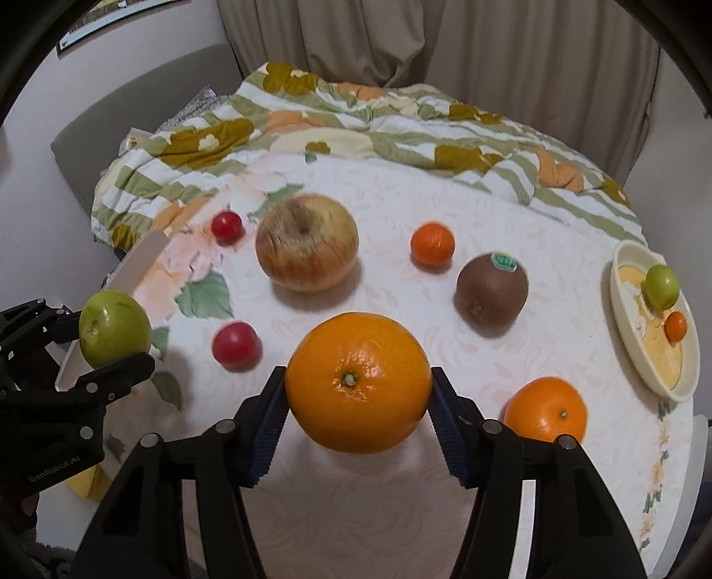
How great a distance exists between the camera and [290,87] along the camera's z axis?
0.75 m

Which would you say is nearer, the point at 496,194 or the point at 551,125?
the point at 496,194

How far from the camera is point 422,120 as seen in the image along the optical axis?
78.7 centimetres

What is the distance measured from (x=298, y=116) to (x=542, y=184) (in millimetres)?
773

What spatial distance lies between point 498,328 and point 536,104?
1.33 meters

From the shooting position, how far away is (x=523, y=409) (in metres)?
0.13

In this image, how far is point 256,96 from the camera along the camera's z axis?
0.77 metres

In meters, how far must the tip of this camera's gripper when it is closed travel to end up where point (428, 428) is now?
0.07

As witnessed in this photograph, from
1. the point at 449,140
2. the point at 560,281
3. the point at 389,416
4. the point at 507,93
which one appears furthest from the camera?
the point at 507,93

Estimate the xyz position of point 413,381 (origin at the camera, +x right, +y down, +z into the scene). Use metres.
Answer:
(0.019, 0.027, 0.091)

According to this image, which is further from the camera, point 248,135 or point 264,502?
point 248,135

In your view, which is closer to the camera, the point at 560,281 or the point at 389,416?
the point at 389,416

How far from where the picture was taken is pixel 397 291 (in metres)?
0.21

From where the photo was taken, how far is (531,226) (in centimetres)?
24.6

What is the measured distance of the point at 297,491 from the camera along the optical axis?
0.446 ft

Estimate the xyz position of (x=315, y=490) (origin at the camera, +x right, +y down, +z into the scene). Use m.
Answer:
(-0.025, 0.112, 0.136)

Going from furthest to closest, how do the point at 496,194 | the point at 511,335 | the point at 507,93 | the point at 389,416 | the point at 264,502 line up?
the point at 507,93, the point at 496,194, the point at 511,335, the point at 264,502, the point at 389,416

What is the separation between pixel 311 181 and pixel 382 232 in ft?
0.38

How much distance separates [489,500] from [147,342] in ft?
0.59

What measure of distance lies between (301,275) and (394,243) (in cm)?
9.9

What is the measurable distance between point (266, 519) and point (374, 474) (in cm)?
7.6

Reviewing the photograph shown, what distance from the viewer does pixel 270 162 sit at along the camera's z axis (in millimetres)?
317

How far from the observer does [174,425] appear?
15.5cm

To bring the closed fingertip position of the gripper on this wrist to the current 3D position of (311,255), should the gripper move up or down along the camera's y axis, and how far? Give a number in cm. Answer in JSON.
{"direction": "up", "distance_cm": 6.6}

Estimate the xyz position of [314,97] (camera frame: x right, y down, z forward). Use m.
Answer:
(-0.146, -0.720, 0.743)

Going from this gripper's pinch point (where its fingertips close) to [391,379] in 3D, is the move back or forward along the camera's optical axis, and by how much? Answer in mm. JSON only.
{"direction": "back", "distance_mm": 42}

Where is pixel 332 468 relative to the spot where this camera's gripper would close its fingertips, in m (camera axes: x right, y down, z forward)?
(-0.016, 0.063, 0.014)
